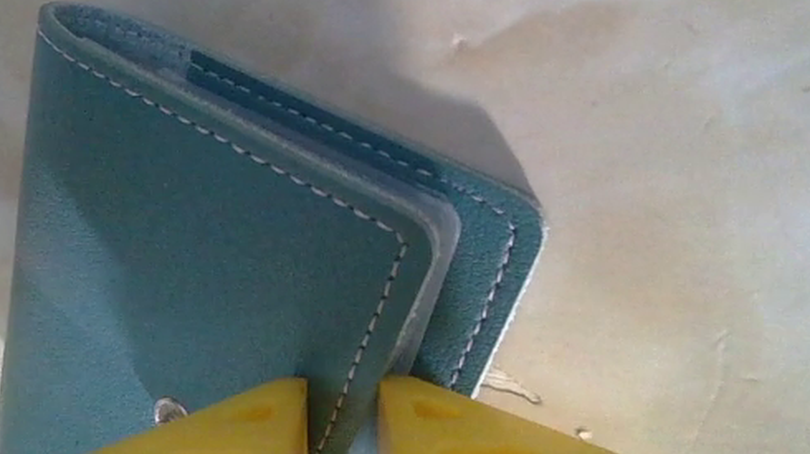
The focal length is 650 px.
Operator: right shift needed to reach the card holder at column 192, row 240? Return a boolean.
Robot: False
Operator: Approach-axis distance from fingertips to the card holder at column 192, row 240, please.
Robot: 0.9 cm.
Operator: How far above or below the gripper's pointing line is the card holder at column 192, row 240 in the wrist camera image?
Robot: Up: 2.3 cm.
